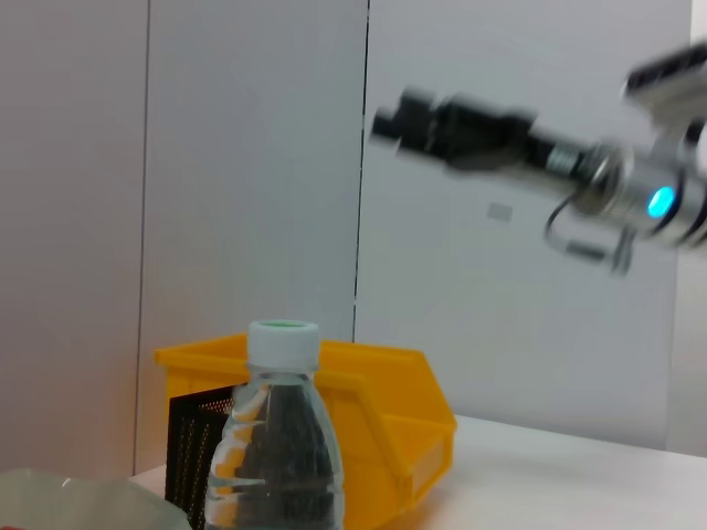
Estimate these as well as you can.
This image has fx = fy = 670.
Input: how far is it the surface at (350, 387) to the surface at (376, 493)
Use a full sentence.
Output: The estimated distance from the surface at (376, 493) to the surface at (350, 387) is 0.079 metres.
Input: What's the depth to the bottle at (283, 442)? Use a full sentence.
Output: The camera is separated from the bottle at (283, 442) by 0.283 metres.
Input: quick q: the surface at (257, 33) under 2 metres from the cam?
Output: Yes.
Input: How far from the pen holder at (198, 453) is the bottle at (283, 442)? Use a full sentence.
Output: Measured in 3D, the distance from the bottle at (283, 442) to the pen holder at (198, 453) is 0.162 metres.
Input: Tell which is farther away: the pen holder at (198, 453) or the surface at (220, 210). Use a full sentence.
Output: For the pen holder at (198, 453) versus the surface at (220, 210), the deeper object is the surface at (220, 210).
Input: From where this photo was taken, how far away is the surface at (314, 362)? Use a full sentence.
Output: The z-distance from the camera to the surface at (314, 362) is 0.296 metres.
Input: Is it the case that the surface at (296, 389) lies farther from the camera than the surface at (376, 493)?
Output: No.
Input: What's the straight distance from the surface at (698, 385) over to the surface at (314, 362)? Use a full sentence.
Output: The distance from the surface at (698, 385) to the surface at (314, 362) is 2.525 metres.
